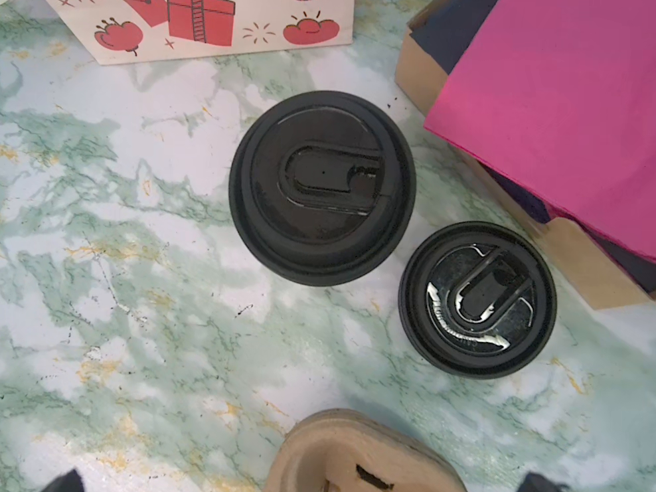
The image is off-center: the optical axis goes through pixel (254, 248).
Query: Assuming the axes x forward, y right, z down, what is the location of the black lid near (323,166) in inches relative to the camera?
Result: [7.7, 0.5, -1.3]
